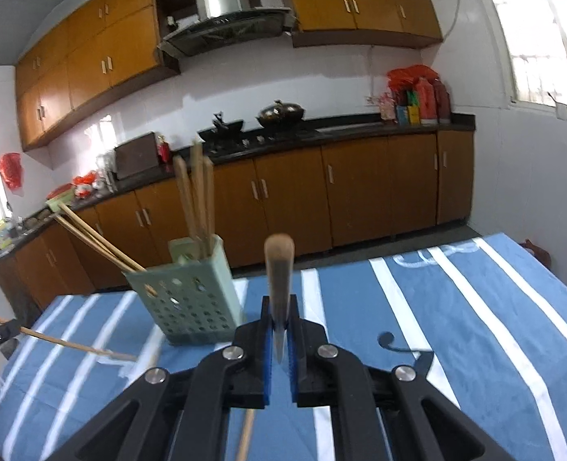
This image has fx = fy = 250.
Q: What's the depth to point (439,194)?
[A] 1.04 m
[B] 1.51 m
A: B
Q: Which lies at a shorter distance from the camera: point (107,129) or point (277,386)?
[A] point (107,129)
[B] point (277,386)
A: B
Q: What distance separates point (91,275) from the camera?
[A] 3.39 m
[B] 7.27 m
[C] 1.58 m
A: C
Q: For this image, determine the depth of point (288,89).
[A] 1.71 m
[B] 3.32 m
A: A
